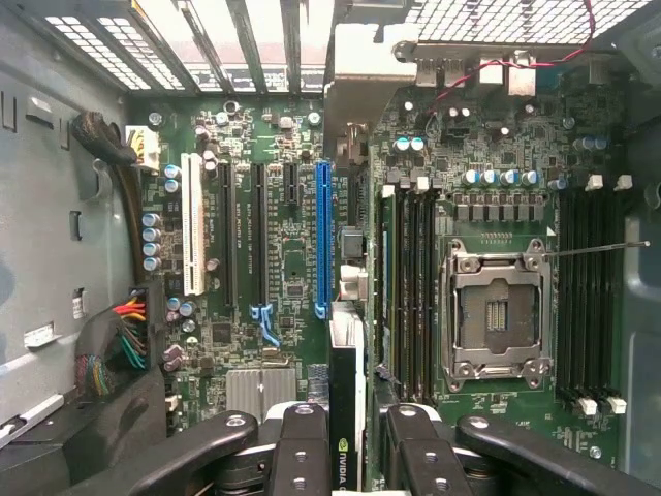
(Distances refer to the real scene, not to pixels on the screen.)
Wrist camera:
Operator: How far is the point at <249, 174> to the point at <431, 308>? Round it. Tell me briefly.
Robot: Looks like 15 cm.
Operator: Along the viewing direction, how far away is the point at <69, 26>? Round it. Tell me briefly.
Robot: 17 cm from the camera.
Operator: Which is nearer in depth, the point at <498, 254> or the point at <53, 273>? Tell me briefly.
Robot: Should be the point at <53, 273>.
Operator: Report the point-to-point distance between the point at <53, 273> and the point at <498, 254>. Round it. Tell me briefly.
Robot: About 25 cm.
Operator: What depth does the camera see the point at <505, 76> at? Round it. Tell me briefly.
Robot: Approximately 24 cm.
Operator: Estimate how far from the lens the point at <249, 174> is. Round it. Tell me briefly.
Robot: About 26 cm from the camera.
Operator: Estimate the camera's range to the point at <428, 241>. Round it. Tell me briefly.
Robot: 27 cm or so.
